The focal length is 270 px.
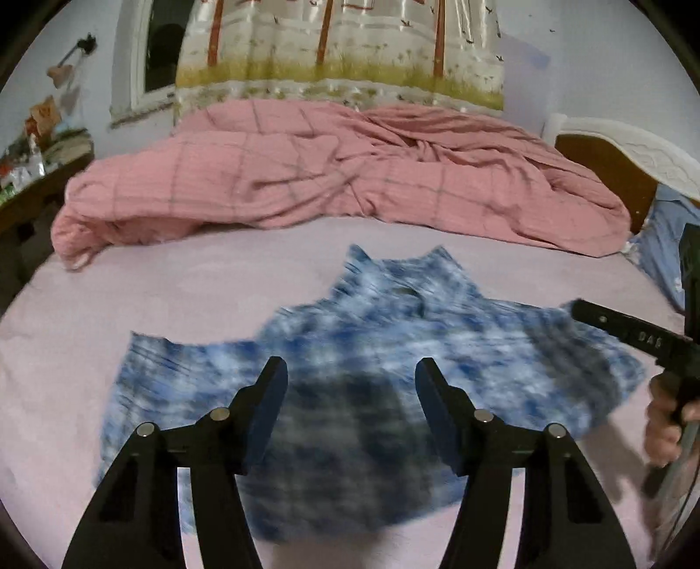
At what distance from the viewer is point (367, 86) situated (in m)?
0.774

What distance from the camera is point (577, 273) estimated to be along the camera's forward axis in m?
0.429

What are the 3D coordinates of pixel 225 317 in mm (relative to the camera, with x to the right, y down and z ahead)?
(-140, 30, 285)

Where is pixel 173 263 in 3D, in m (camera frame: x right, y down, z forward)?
(-0.279, -0.046, 0.362)

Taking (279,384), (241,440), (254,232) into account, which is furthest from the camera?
(254,232)

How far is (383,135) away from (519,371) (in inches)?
24.89

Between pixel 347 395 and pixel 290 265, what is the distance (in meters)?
0.232

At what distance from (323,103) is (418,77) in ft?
1.653

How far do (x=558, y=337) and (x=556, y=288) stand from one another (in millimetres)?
186

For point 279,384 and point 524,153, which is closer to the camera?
point 279,384

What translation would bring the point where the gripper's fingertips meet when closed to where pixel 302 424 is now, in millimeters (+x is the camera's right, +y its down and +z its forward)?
(-32, 60, 43)

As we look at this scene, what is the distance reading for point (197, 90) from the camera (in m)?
0.667

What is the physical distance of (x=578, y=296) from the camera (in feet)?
1.208

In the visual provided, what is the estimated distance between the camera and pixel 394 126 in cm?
61.3

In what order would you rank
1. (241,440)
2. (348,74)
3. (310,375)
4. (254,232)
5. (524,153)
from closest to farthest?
(241,440) → (310,375) → (254,232) → (524,153) → (348,74)

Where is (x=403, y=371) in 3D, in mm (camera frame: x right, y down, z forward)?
(43, 61, 199)

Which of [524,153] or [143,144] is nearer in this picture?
[524,153]

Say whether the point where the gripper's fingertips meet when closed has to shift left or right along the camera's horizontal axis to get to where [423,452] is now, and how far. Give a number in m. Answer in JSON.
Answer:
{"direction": "right", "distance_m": 0.051}

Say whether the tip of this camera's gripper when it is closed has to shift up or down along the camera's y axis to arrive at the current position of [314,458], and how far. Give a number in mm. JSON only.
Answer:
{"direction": "down", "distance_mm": 76}

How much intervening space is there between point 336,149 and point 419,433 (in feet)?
1.776

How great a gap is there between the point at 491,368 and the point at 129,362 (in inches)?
12.28

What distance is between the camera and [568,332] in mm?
263

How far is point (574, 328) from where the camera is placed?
0.274 metres

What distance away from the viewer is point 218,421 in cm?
6.8

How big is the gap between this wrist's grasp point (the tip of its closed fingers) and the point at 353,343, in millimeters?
95

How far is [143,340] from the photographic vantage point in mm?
191

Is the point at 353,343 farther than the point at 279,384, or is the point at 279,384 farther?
the point at 353,343
